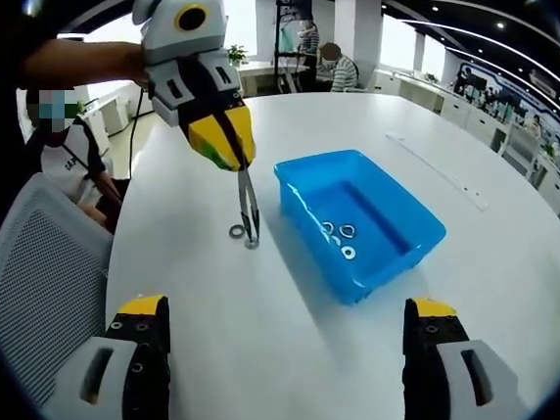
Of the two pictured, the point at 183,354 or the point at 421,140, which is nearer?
the point at 183,354

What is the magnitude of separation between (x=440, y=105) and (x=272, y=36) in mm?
3317

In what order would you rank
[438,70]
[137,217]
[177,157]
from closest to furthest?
1. [137,217]
2. [177,157]
3. [438,70]

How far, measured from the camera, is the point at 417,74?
11.710 feet

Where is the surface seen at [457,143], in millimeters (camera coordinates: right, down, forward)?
(578, -218, 464)

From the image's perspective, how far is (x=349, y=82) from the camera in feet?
5.97

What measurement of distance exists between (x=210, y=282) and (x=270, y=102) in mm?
623

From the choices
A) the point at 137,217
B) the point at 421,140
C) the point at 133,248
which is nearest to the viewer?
the point at 133,248

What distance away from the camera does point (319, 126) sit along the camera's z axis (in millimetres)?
459

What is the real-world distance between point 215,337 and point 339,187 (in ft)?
0.78

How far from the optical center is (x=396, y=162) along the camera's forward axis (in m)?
0.34

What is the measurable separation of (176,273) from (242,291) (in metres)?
0.07

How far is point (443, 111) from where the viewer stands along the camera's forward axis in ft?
5.49

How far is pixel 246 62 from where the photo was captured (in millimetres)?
2505

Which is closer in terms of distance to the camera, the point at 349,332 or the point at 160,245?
the point at 349,332

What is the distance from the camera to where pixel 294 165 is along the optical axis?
0.791 feet

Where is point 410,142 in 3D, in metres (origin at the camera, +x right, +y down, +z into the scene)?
(0.321, -0.167, 0.418)

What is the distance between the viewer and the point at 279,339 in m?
0.15

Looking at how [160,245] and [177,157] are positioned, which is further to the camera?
[177,157]

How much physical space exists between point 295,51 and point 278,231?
74.72 inches

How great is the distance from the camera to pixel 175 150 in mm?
395

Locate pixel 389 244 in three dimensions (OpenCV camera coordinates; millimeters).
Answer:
(123, 39, 209)
